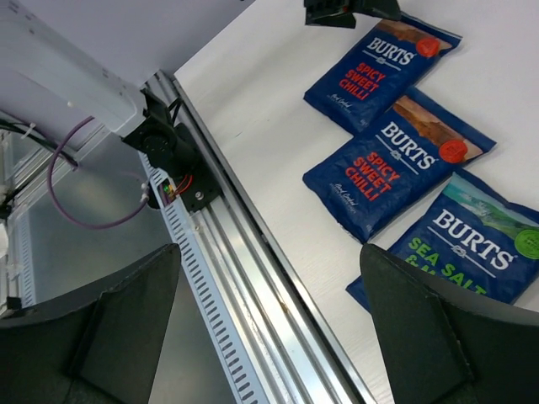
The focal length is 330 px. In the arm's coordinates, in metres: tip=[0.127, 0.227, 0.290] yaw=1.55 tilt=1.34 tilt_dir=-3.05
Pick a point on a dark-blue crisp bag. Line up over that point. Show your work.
Dark-blue crisp bag: at (399, 50)
Spot straight below the gripper: (376, 315)
Offset right in the picture ≈ 0.087 m
Offset up in the picture ≈ 0.346 m
Picture right, in the arm's axes = (cos(yaw), sin(yaw)) = (cos(1.55), sin(1.55)) = (0.021, 1.000)
Picture up, in the arm's axes = (-sin(yaw), cos(yaw)) = (-1.000, 0.021)
Move = offset right * picture right + offset up * picture up = 0.087 * (0.021, 1.000) + 0.346 * (-1.000, 0.021) = (-0.344, 0.094) m
Goal = tip + move = (0.127, 0.227) + (-0.344, 0.094) = (-0.217, 0.321) m
Distance to move = sqrt((-0.344)^2 + 0.094^2) = 0.357 m
Lined up to begin with (within 0.02 m)? 0.357 >= 0.02, so no
